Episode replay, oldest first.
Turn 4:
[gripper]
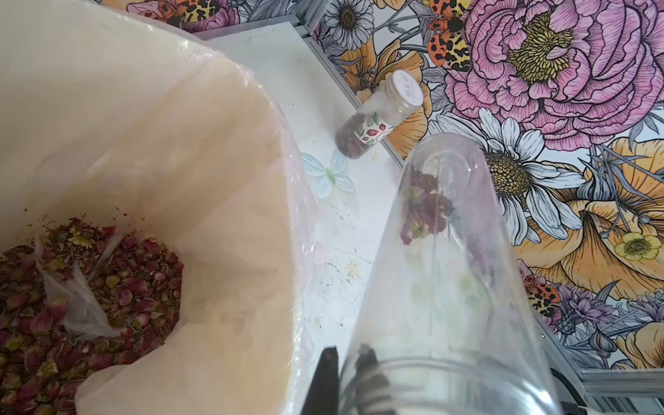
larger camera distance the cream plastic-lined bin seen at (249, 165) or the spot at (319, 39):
The spot at (319, 39).
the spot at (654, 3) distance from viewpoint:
394 mm.
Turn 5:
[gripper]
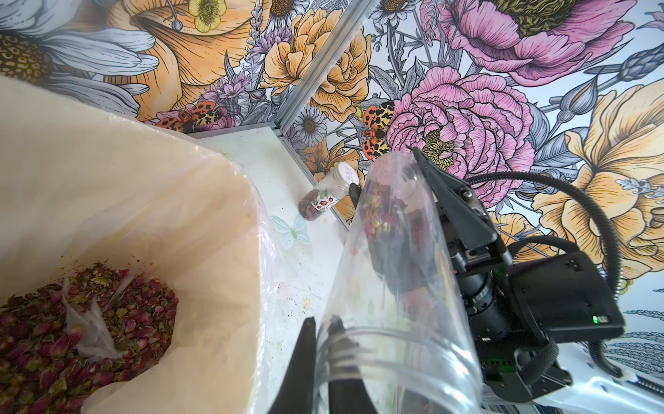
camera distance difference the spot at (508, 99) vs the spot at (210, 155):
279 mm.
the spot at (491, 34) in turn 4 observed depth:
527 mm.
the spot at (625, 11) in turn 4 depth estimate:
414 mm.
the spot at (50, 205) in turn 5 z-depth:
193 mm.
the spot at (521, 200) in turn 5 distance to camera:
523 mm.
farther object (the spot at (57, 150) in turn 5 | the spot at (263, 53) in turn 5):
The spot at (263, 53) in turn 5.
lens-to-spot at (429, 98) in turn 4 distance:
650 mm.
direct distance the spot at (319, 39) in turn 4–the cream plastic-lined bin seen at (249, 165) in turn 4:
643 mm.
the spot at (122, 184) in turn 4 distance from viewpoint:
272 mm.
